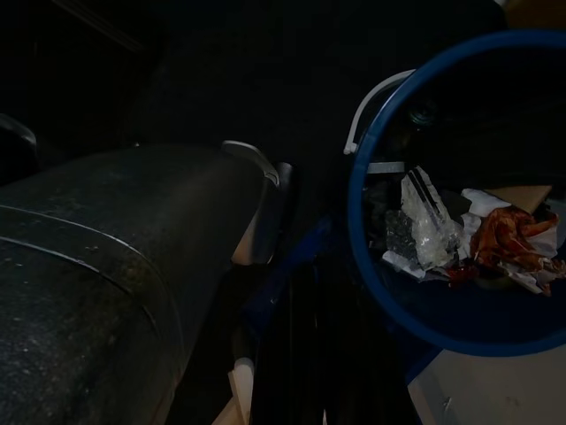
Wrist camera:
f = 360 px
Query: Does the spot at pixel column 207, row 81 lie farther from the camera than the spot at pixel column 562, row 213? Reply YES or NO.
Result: YES.
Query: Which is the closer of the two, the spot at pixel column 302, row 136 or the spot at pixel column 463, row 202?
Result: The spot at pixel column 463, row 202.
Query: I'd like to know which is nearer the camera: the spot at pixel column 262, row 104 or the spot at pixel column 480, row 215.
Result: The spot at pixel column 480, row 215.
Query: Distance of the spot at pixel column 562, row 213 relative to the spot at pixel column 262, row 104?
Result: Around 459 mm.
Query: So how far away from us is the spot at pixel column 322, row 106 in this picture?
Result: Around 621 mm.
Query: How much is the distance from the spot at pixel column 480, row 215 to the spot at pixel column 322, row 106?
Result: Around 331 mm.
